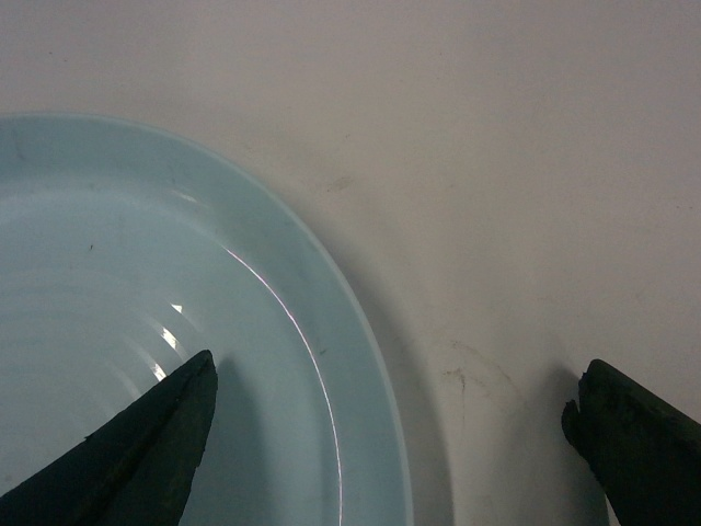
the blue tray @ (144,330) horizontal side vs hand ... Left.
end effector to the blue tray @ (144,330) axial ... 0.008 meters.
